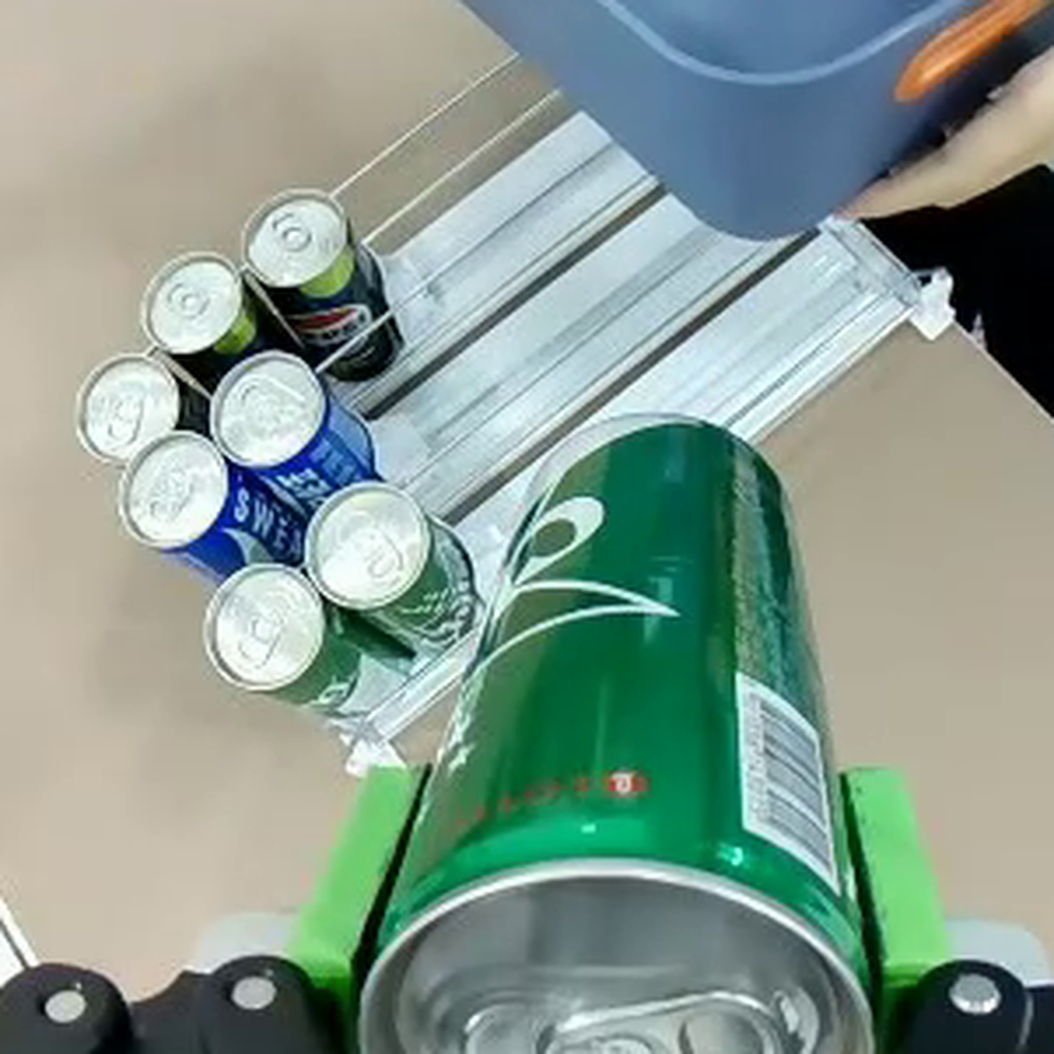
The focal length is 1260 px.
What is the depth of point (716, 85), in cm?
32.9
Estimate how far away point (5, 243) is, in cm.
73.8
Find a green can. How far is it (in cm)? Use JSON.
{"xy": [614, 999], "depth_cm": 10.6}
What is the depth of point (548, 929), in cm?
10.5
